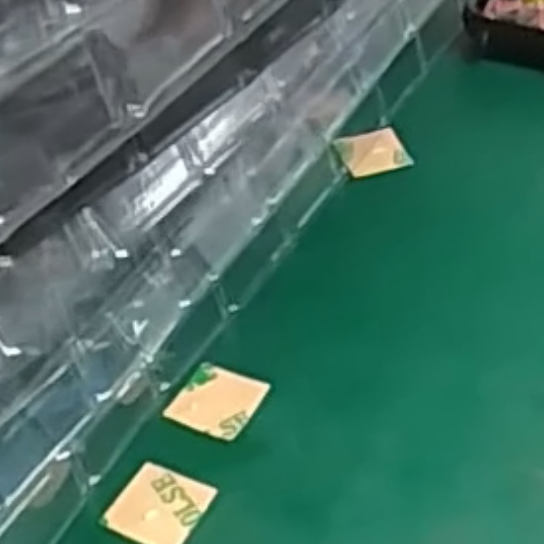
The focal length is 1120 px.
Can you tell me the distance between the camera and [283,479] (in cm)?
20.0

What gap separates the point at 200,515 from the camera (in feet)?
0.641

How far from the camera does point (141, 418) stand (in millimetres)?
213

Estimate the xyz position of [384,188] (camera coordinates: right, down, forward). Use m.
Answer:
(0.026, -0.019, 0.263)

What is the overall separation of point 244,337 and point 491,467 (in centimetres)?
5.7

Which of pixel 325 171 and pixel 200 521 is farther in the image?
pixel 325 171

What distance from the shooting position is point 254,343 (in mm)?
224

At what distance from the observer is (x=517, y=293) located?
0.777 feet

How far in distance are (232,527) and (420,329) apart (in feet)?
0.196

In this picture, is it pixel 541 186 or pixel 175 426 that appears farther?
pixel 541 186

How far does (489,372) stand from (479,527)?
3.8 centimetres

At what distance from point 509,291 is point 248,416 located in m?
0.065

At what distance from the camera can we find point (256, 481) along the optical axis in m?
0.200

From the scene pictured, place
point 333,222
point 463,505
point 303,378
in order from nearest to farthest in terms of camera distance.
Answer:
point 463,505, point 303,378, point 333,222

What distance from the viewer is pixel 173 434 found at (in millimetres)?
210

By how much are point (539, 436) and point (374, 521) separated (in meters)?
0.036

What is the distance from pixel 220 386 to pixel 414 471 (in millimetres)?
42

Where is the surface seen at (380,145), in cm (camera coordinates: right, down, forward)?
(2.6, -3.0, 27.2)

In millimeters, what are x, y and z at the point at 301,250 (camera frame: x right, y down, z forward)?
(7, -5, 246)

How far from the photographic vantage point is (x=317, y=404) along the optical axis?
0.212 m

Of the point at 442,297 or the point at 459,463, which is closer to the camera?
the point at 459,463

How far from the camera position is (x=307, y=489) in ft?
0.648

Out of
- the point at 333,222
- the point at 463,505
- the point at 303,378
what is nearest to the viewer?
the point at 463,505
